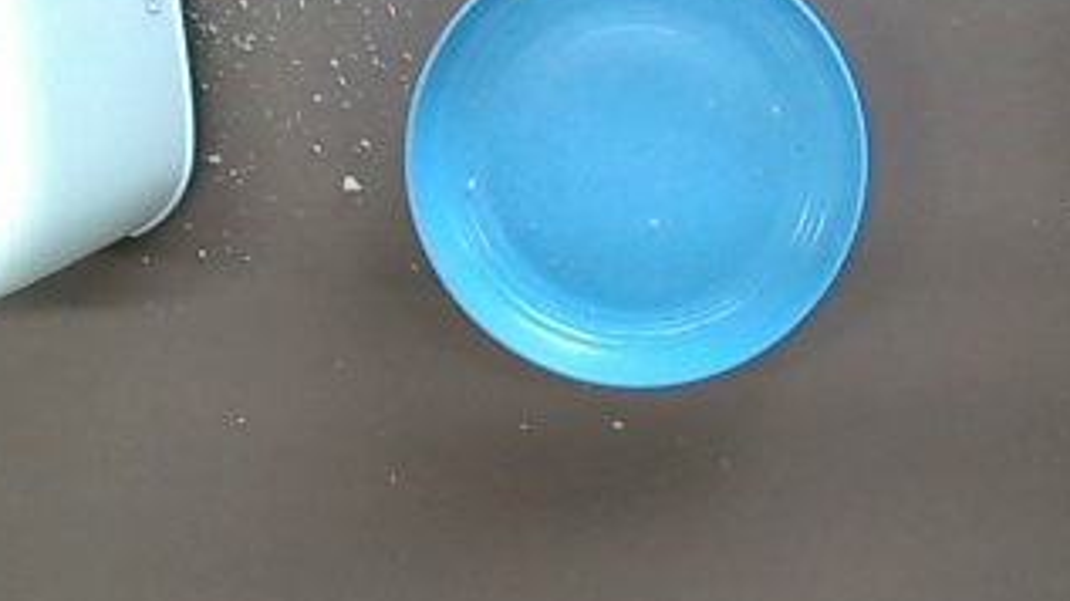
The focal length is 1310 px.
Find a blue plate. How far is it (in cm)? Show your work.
Location: (636, 126)
Endpoints: (432, 262), (839, 58)
Apparent size = √((839 − 432)² + (262 − 58)²) = 455 px
Real size ≈ 19.6 cm
Depth = focal length × real size ÷ apparent size = 1310 × 19.6 ÷ 455 = 56.4 cm
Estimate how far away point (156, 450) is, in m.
0.612
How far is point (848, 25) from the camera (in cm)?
57.3
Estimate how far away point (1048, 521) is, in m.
0.625
